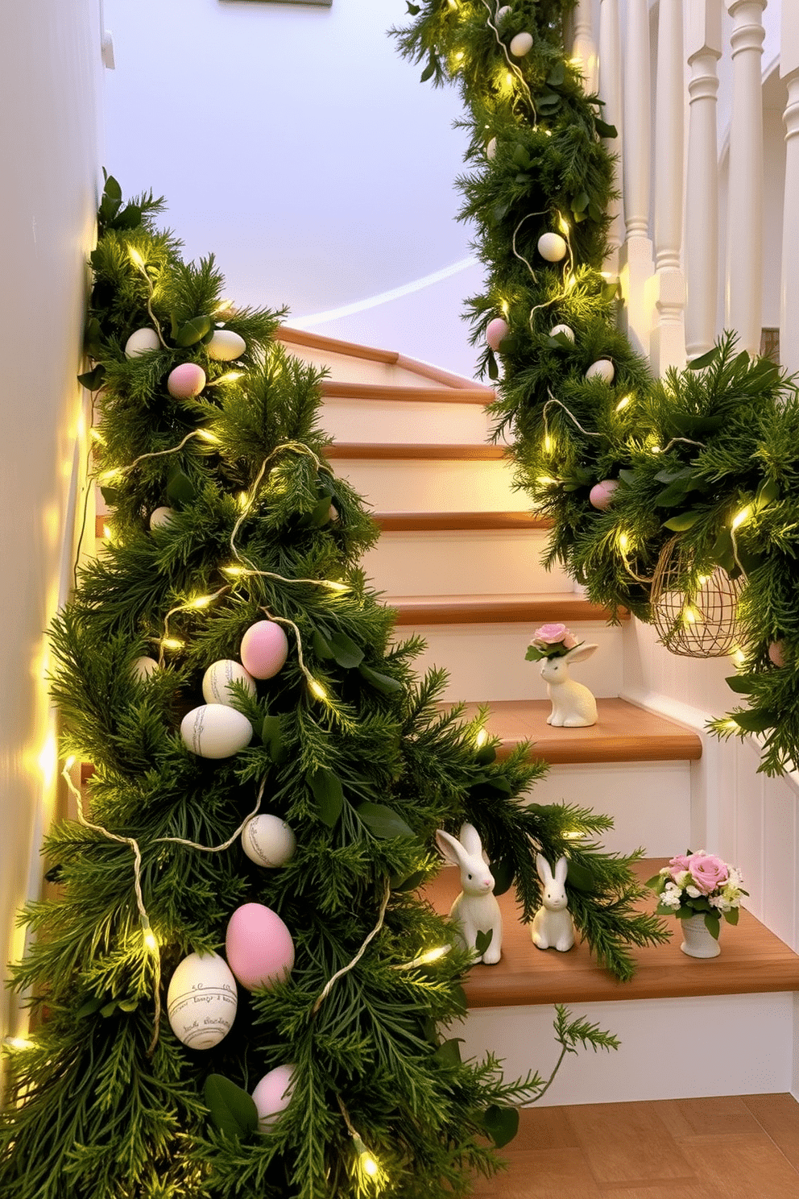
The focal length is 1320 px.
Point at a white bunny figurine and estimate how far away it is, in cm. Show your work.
Location: (474, 892)
Endpoints: (461, 825), (490, 964)
Span in pixels = √((490 - 461)² + (964 - 825)²) = 142 px
Real span ≈ 21.4 cm
Distance from the camera = focal length · real span / span in pixels = 1320 · 21.4 / 142 = 198.9 cm
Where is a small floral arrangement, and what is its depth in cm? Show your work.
Location: (698, 889)
Endpoints: (649, 879), (747, 894)
Span in pixels = √((747 - 649)² + (894 - 879)²) = 99 px
Real span ≈ 15.3 cm
Distance from the camera = focal length · real span / span in pixels = 1320 · 15.3 / 99 = 204.0 cm
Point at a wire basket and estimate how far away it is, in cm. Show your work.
Location: (693, 604)
Endpoints: (666, 542), (717, 657)
Span in pixels = √((717 - 666)² + (657 - 542)²) = 126 px
Real span ≈ 20.9 cm
Distance from the camera = focal length · real span / span in pixels = 1320 · 20.9 / 126 = 219.0 cm
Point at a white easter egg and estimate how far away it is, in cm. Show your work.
Location: (201, 1000)
Endpoints: (198, 1048), (205, 953)
Span in pixels = √((205 - 198)² + (1048 - 953)²) = 95 px
Real span ≈ 11.4 cm
Distance from the camera = focal length · real span / span in pixels = 1320 · 11.4 / 95 = 158.4 cm
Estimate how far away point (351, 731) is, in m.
1.755
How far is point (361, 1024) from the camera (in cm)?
162.7
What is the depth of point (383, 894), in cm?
173.9
